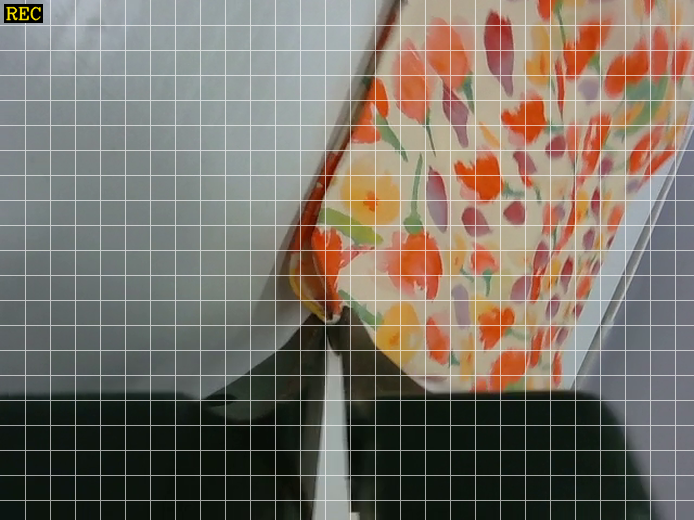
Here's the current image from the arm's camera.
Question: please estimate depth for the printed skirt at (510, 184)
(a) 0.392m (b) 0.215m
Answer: b

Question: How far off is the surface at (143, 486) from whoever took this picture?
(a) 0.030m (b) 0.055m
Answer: a

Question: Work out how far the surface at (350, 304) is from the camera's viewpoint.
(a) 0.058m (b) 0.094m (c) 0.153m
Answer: c

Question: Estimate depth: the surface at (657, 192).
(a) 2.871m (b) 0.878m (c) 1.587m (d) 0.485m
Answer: d

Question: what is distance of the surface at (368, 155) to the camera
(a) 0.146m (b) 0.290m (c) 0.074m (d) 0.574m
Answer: a

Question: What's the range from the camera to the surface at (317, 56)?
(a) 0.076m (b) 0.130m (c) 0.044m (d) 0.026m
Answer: b

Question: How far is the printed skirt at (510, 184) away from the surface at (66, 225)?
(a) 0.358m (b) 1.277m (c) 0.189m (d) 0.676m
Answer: c

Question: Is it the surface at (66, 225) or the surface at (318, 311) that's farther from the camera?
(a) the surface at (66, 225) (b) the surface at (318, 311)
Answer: b

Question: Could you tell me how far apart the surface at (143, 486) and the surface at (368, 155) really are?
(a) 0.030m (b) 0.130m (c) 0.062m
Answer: b

